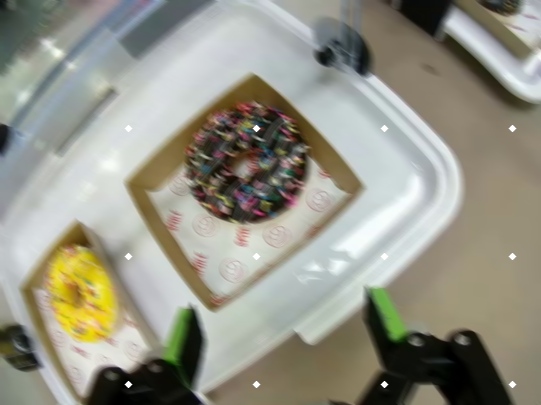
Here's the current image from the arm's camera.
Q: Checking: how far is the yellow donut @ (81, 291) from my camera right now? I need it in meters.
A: Approximately 0.240 metres.
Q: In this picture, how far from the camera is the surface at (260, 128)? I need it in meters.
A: 0.218 metres or so.
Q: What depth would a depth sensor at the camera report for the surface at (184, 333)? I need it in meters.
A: I'd estimate 0.111 metres.
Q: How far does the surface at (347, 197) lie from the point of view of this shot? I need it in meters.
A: It's about 0.236 metres away.
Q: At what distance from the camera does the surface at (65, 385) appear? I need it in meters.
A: I'd say 0.229 metres.
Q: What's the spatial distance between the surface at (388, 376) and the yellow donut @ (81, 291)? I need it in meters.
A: It comes to 0.270 metres.
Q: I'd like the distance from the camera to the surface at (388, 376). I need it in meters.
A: About 0.072 metres.
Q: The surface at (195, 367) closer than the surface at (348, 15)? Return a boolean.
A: True
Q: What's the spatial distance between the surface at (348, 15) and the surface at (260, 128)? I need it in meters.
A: Approximately 0.103 metres.
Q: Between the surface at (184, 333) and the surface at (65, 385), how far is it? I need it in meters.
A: Looks like 0.254 metres.
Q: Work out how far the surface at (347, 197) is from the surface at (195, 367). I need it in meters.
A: Roughly 0.171 metres.
